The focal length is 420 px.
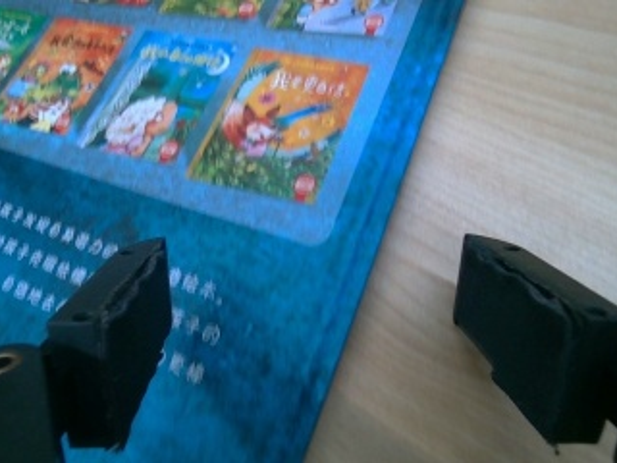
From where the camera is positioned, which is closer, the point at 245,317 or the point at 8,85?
the point at 245,317

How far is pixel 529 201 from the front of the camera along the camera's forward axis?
0.121 meters

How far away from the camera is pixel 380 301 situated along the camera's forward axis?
11.5 centimetres

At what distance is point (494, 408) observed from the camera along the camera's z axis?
10.2 centimetres

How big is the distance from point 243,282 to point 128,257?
1.63 inches

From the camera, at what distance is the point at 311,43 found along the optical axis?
150 mm

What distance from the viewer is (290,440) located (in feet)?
0.333

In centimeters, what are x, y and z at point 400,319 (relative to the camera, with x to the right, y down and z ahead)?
(2.4, 2.3, 11.3)

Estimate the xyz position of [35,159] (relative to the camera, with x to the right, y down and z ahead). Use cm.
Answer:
(-10.1, -2.7, 14.7)

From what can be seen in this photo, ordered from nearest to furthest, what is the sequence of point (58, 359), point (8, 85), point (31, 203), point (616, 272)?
point (58, 359) → point (616, 272) → point (31, 203) → point (8, 85)

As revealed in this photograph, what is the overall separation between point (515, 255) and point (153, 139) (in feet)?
0.385

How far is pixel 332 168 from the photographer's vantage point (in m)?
0.129

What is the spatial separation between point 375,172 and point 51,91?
0.437 feet

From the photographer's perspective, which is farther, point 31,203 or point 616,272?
point 31,203

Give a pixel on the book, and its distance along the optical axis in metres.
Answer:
(62, 240), 0.124 metres

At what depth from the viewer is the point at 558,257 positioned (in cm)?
11.3

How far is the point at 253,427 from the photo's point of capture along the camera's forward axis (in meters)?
0.103
